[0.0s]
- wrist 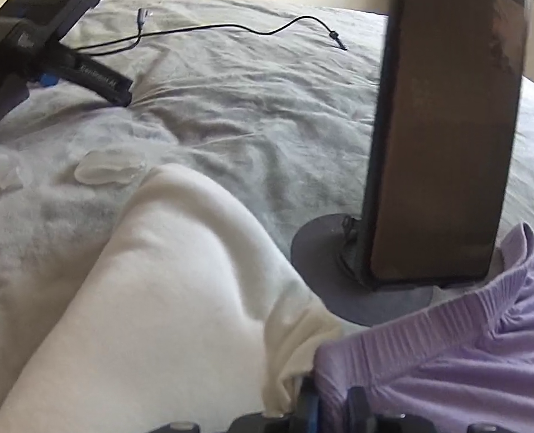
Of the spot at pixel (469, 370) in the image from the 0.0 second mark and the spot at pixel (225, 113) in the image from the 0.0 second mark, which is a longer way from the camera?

The spot at pixel (225, 113) in the image from the 0.0 second mark

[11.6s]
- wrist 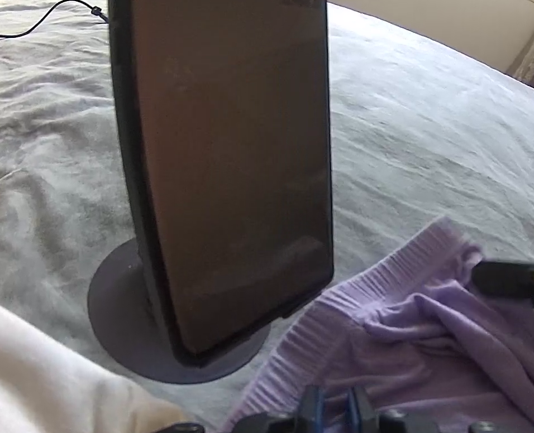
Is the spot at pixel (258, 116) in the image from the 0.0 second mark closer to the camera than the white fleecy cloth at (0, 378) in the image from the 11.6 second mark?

No

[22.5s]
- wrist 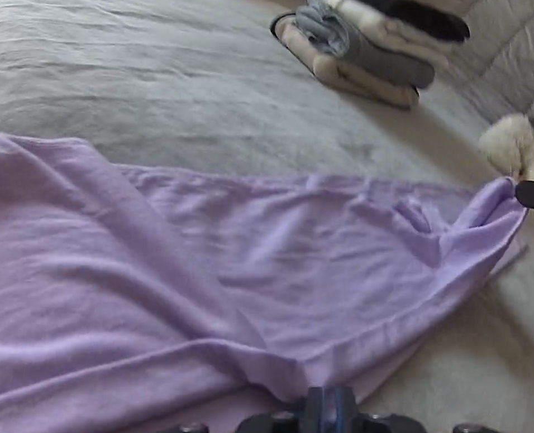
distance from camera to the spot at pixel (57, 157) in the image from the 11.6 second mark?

24.7 cm

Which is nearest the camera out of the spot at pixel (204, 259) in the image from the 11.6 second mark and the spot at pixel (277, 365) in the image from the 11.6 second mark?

The spot at pixel (204, 259) in the image from the 11.6 second mark

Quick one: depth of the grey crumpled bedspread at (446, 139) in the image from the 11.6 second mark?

44.0 cm

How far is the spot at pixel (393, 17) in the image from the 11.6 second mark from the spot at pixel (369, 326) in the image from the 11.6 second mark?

244.0 cm

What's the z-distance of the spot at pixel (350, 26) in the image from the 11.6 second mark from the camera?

97.3 cm

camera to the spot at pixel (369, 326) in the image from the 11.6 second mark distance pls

17.0 cm

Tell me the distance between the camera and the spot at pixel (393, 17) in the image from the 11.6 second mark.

217.3 cm

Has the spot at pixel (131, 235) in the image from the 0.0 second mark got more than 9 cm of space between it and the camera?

Yes

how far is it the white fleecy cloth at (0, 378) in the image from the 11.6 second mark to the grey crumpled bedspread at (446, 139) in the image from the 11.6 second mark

46.3 cm

